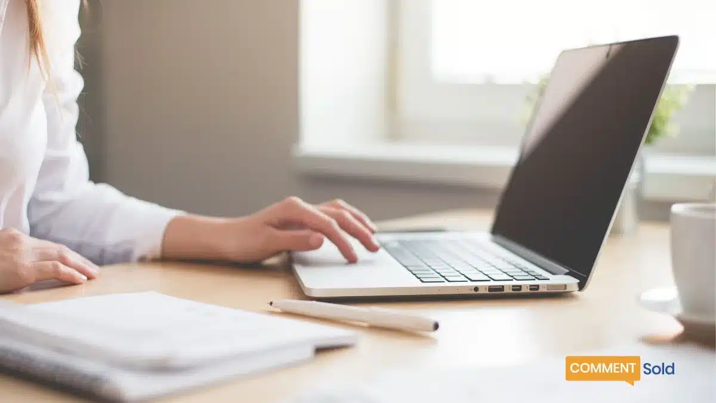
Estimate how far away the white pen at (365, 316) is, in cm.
64.2
